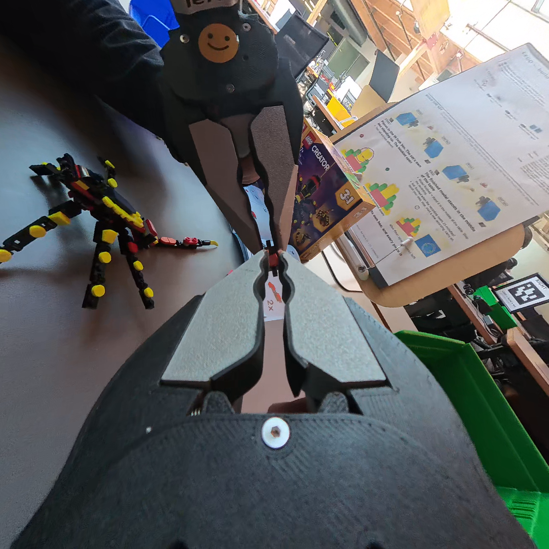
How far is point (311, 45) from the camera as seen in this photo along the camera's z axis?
1.26 meters

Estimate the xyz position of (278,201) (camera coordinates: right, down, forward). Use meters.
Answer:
(0.003, -0.048, 0.154)

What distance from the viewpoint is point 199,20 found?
0.482 feet

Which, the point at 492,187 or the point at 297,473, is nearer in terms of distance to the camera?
the point at 297,473

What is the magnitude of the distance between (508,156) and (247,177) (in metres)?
0.43

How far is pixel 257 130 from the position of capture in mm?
153

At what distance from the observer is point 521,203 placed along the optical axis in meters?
0.34

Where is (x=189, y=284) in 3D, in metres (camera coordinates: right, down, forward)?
(-0.087, 0.011, 0.236)

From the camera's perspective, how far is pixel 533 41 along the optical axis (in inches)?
160.96

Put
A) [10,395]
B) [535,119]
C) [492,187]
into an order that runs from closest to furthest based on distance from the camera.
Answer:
[10,395], [492,187], [535,119]

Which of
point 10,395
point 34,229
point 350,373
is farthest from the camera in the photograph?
point 34,229

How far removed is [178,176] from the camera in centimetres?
31.7

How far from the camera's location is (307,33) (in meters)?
1.29

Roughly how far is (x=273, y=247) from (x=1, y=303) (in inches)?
6.83

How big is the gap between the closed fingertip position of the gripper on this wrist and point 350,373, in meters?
0.10

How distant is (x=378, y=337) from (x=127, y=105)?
337mm

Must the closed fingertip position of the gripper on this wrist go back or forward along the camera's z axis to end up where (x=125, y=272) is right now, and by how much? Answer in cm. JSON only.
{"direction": "forward", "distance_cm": 4.9}

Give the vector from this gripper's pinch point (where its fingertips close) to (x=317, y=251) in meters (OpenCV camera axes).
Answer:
(0.074, -0.026, 0.246)

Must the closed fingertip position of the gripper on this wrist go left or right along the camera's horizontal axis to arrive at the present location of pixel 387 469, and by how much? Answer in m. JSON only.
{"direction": "right", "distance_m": 0.022}

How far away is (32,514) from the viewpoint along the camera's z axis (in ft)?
0.37

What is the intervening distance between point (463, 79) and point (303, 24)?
1.44 metres

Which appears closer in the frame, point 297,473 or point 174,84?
point 297,473

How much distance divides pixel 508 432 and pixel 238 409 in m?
0.45

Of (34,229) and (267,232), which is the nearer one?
(34,229)

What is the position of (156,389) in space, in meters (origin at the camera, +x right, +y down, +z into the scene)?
(-0.032, 0.031, 0.062)

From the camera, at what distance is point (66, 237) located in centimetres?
18.7

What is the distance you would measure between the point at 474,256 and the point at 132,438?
0.44m
